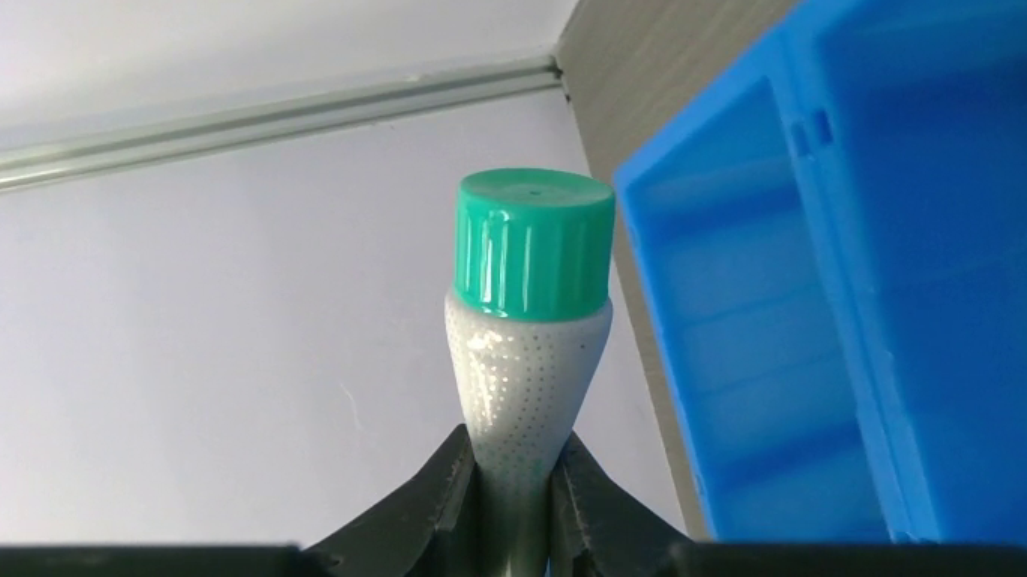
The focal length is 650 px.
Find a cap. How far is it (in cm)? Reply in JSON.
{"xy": [535, 212], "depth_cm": 9.7}
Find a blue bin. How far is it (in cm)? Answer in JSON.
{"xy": [906, 292], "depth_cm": 19.2}
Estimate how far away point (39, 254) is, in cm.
64.1
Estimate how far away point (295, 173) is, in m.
0.688
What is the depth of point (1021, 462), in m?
0.198
